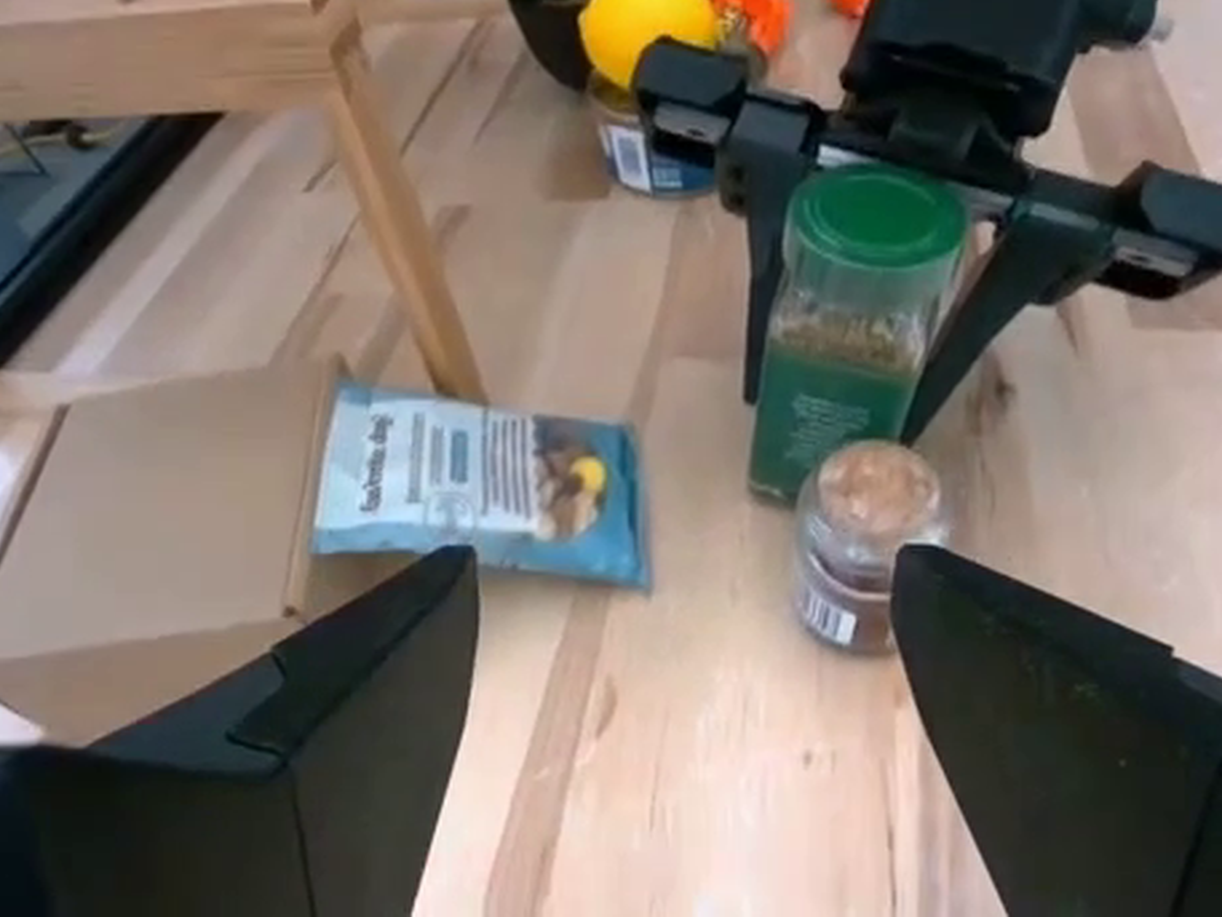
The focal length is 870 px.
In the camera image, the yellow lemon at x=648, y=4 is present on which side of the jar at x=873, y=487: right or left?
Left.

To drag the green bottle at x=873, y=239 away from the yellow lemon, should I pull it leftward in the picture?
No.

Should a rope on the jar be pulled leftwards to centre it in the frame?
Yes.

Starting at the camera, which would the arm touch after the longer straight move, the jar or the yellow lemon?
The yellow lemon.

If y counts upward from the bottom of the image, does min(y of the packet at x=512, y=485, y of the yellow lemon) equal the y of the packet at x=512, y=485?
Yes.

